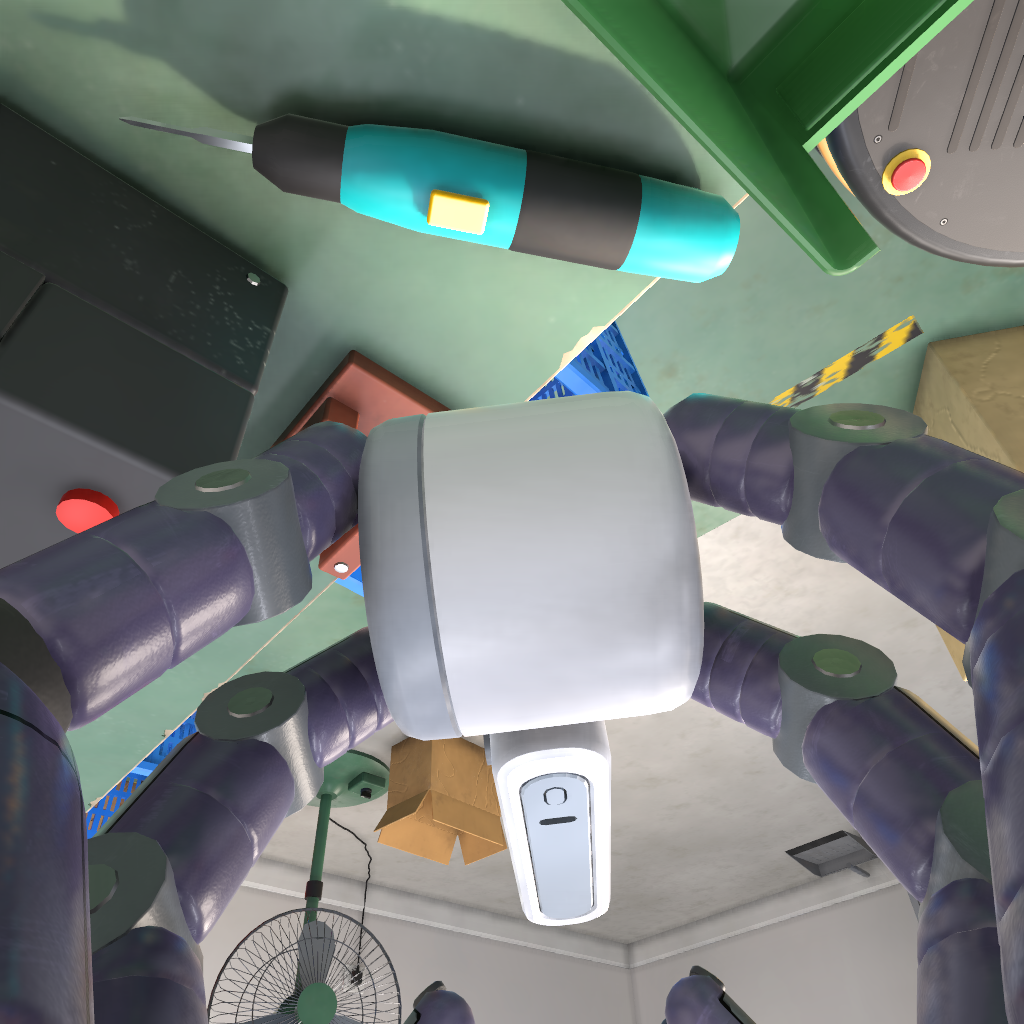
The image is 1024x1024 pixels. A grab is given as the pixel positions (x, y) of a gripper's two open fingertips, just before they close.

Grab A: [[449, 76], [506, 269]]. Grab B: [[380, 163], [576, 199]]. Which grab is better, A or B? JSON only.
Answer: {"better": "A", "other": "too_narrow"}

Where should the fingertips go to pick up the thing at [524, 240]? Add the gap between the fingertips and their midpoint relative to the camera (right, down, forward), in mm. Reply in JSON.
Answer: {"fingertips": [[436, 241], [458, 93]], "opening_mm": 54, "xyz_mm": [-24, -123, 283]}

